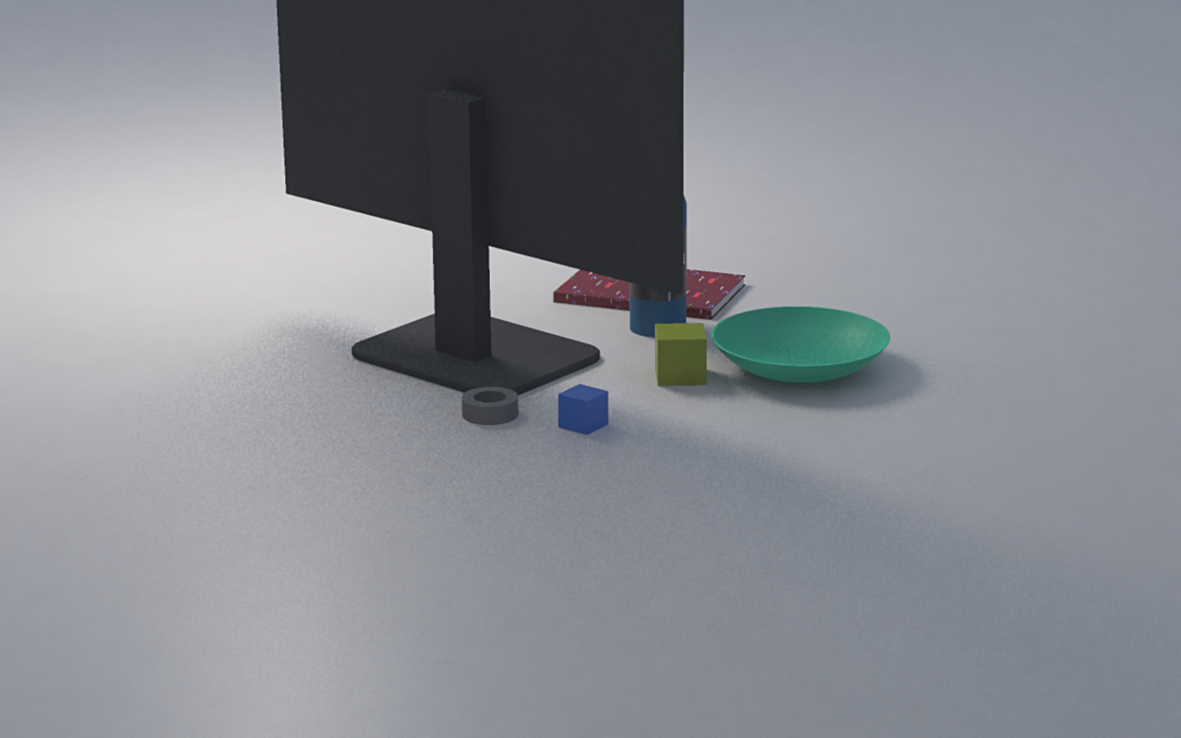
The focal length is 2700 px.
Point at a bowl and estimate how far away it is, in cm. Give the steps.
Pixel: (800, 342)
Edge pixels: (715, 344), (888, 344)
Size in pixels = 888 - 715 = 173 px
Real size ~ 17.4 cm
Depth = focal length * real size / size in pixels = 2700 * 17.4 / 173 = 271.6 cm
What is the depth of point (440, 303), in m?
2.749
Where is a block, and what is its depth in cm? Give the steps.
Pixel: (681, 354)
Edge pixels: (680, 324), (680, 385)
Size in pixels = 385 - 324 = 61 px
Real size ~ 6.1 cm
Depth = focal length * real size / size in pixels = 2700 * 6.1 / 61 = 270.0 cm
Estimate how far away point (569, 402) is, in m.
2.576
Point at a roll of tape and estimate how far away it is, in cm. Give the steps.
Pixel: (490, 406)
Edge pixels: (462, 405), (518, 405)
Size in pixels = 518 - 462 = 56 px
Real size ~ 5.3 cm
Depth = focal length * real size / size in pixels = 2700 * 5.3 / 56 = 255.5 cm
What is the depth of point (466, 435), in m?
2.576
